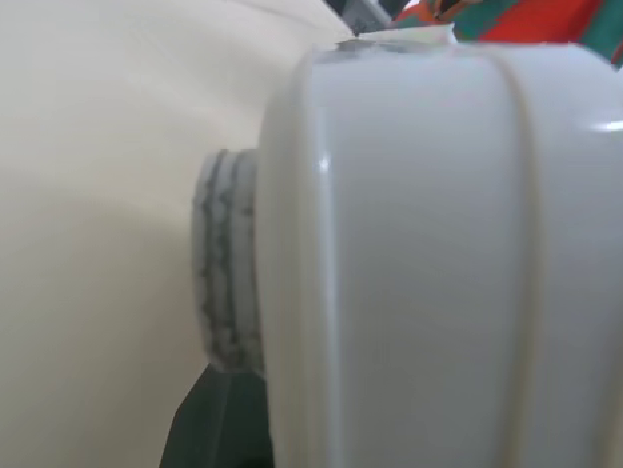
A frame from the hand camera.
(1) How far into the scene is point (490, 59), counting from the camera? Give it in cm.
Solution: 6.0 cm.
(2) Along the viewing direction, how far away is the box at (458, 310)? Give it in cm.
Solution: 5.0 cm.
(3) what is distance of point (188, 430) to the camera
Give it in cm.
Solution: 6.4 cm.
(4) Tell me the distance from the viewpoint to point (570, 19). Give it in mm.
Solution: 441 mm.
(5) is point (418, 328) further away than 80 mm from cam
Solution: No.
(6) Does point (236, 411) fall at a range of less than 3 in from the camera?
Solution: Yes.
